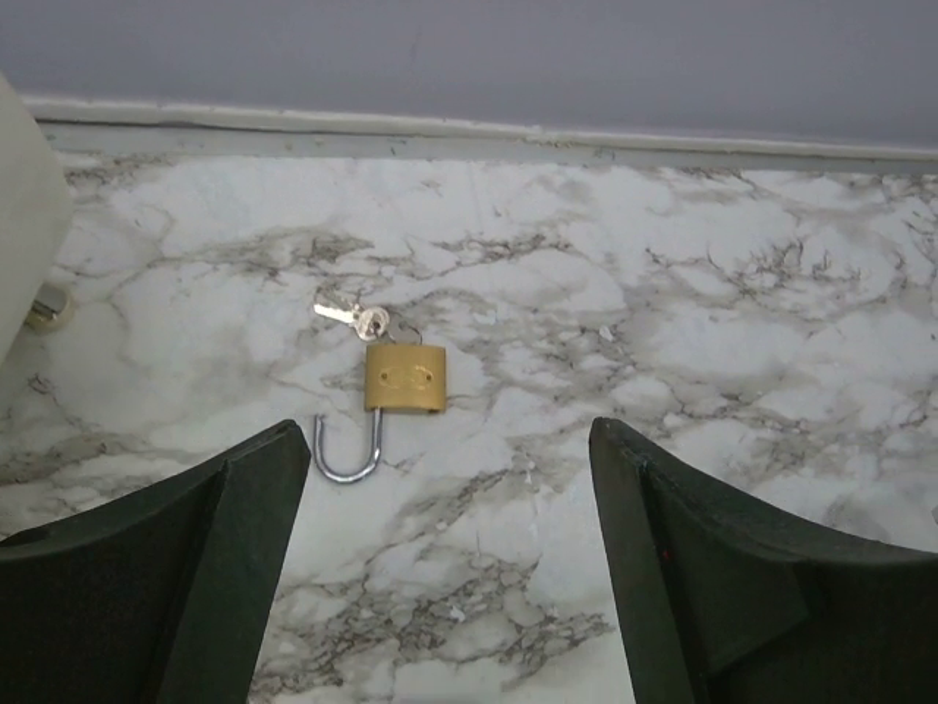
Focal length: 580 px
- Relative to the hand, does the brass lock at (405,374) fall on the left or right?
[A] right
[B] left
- B
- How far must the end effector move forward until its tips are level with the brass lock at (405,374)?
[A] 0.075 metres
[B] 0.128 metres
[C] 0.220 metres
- B
